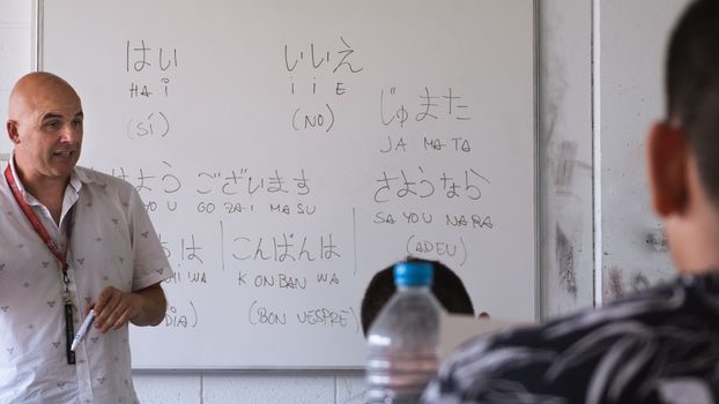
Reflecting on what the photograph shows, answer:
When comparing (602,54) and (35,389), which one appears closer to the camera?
(35,389)

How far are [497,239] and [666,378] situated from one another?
3.07m

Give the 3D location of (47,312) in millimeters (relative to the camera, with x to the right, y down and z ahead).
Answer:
(-760, 269, 2789)

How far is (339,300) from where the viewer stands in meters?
3.78

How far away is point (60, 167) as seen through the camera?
287 cm

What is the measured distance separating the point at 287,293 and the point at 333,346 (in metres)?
0.23

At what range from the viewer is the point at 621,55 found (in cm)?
375

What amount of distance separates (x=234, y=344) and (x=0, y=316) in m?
1.12

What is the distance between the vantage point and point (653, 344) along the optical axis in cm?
74

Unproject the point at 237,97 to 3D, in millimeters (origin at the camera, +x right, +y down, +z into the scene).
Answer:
(-407, -349, 3800)

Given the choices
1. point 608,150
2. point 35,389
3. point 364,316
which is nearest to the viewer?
point 364,316

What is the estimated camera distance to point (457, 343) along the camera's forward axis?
1.07 m

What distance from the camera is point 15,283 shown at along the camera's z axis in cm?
279

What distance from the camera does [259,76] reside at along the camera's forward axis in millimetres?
3801

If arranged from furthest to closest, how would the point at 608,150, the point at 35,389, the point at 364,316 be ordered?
the point at 608,150 > the point at 35,389 > the point at 364,316

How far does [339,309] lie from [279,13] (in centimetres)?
101

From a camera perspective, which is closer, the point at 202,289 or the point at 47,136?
the point at 47,136

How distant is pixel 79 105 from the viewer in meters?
2.95

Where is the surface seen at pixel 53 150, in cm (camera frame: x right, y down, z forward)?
(-77, -13, 286)

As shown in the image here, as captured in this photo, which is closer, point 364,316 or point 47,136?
point 364,316

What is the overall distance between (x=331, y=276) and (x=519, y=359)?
119 inches

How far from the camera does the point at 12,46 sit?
383cm

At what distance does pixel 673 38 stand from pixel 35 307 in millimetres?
2254
